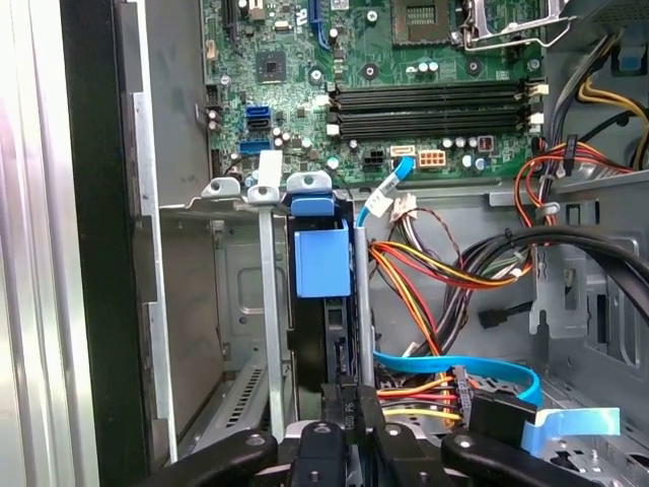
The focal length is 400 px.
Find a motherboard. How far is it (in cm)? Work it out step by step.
Pixel: (346, 85)
Endpoints: (207, 93), (534, 93)
Size in the image = 534 - 207 = 327 px
Real size: about 23.1 cm
Distance = focal length * real size / size in the image = 400 * 23.1 / 327 = 28.3 cm
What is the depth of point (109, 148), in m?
0.140
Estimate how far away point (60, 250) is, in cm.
32.0
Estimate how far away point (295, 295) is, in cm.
16.1
